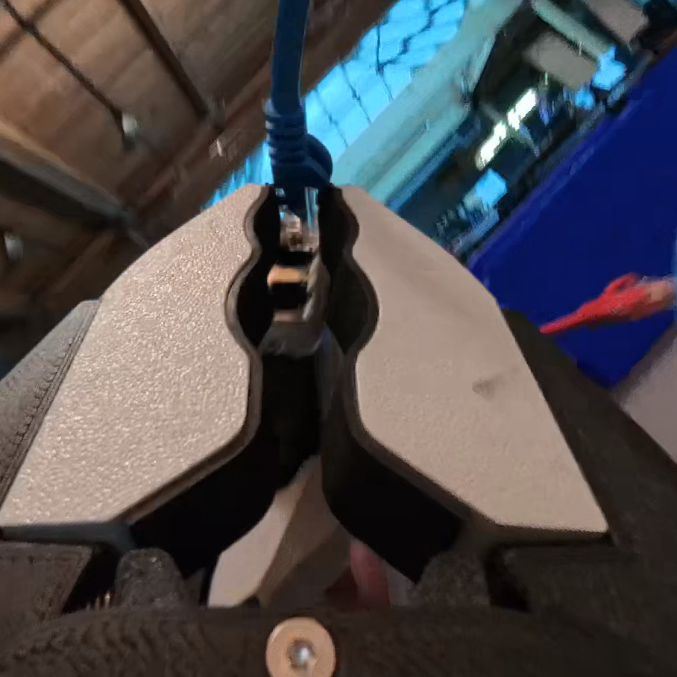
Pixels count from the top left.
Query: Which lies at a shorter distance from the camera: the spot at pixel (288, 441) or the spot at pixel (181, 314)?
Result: spot at pixel (181, 314)
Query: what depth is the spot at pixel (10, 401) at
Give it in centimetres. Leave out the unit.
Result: 7.8
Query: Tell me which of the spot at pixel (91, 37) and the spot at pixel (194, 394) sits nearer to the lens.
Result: spot at pixel (194, 394)
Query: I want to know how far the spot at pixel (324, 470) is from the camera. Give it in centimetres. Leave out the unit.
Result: 9.2
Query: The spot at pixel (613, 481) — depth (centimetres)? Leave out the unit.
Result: 7.4
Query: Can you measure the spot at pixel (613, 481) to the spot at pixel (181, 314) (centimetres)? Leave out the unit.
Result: 6.1
